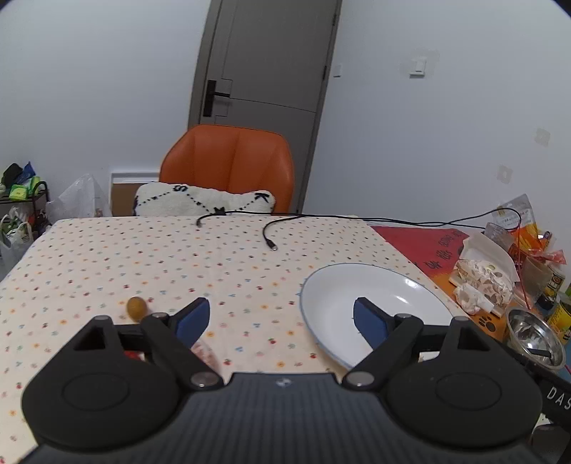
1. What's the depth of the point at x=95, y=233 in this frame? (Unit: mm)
~388 mm
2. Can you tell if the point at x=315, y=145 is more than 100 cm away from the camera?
yes
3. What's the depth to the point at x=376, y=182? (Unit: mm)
~1259 mm
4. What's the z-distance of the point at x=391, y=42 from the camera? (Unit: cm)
~101.9 cm
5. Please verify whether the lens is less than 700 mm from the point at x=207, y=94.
no
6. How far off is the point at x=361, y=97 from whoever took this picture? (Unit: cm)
~130.0 cm
